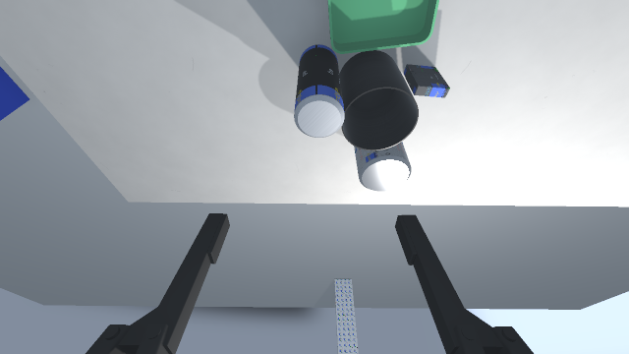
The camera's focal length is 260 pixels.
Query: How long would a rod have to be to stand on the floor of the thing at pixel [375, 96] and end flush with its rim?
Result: 3.7 inches
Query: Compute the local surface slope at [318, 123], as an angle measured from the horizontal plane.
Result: 0 degrees
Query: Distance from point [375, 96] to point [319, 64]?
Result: 5.0 inches
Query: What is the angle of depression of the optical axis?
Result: 42 degrees
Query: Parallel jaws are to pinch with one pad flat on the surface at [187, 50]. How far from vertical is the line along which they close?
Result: 0 degrees
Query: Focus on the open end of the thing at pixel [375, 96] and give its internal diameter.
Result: 3.4 inches
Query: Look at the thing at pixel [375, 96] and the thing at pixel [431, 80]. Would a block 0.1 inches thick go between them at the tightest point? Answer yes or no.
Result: yes
